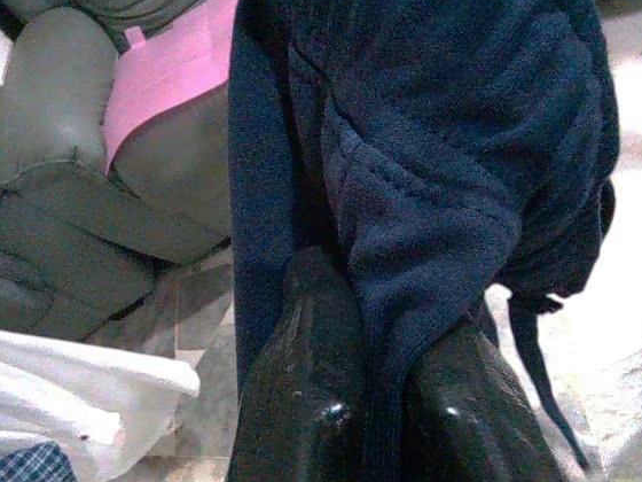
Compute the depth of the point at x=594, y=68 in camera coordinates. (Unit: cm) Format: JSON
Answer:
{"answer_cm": 7.9}
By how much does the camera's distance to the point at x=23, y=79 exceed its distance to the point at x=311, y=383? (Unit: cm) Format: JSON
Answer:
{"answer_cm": 88.8}
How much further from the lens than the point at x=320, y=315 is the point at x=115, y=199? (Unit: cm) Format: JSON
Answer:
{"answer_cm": 85.7}
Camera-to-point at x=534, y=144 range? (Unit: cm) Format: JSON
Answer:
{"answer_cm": 7.1}
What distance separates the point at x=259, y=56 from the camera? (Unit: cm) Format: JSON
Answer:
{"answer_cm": 11.5}
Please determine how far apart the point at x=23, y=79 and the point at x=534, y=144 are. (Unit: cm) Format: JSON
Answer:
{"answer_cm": 112.2}
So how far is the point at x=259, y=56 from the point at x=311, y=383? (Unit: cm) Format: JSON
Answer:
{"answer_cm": 8.7}
